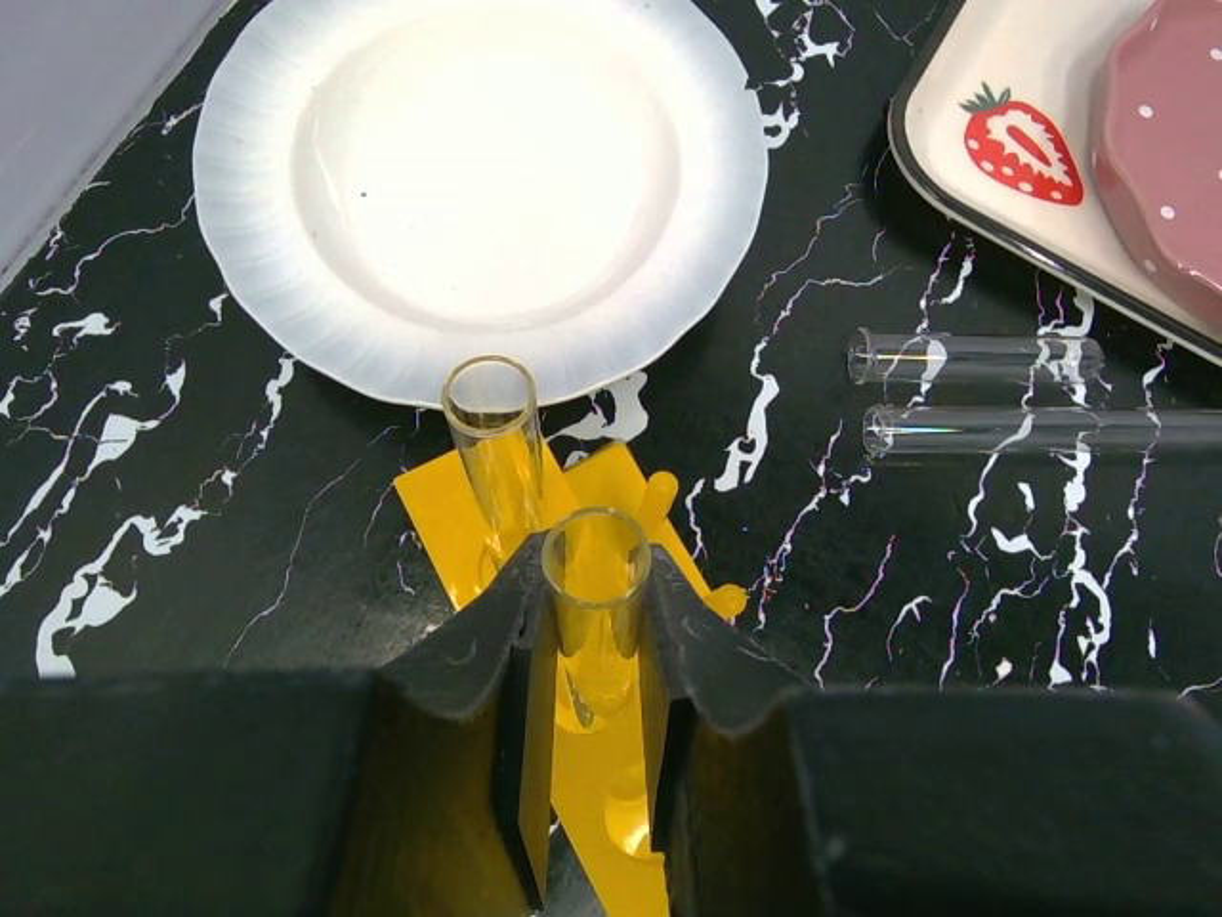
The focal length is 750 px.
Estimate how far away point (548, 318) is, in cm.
27.5
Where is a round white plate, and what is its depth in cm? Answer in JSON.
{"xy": [478, 182], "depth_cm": 30.1}
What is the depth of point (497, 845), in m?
0.066
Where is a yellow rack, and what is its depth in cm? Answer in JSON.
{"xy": [608, 765], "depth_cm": 16.8}
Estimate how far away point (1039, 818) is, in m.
0.031
